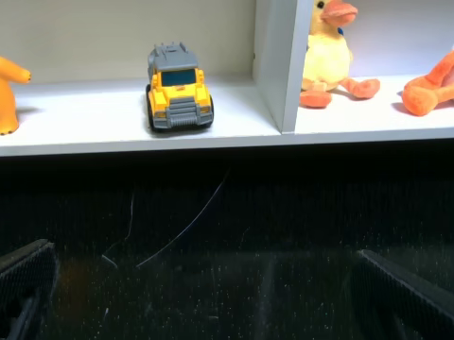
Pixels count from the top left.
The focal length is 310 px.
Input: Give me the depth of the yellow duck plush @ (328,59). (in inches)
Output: Its depth is about 13.2 inches.
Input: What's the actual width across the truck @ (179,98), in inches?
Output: roughly 2.3 inches
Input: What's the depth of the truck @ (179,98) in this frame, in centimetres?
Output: Roughly 28.1 centimetres.
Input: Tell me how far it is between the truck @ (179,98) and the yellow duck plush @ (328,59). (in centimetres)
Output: My estimate is 18.1 centimetres.
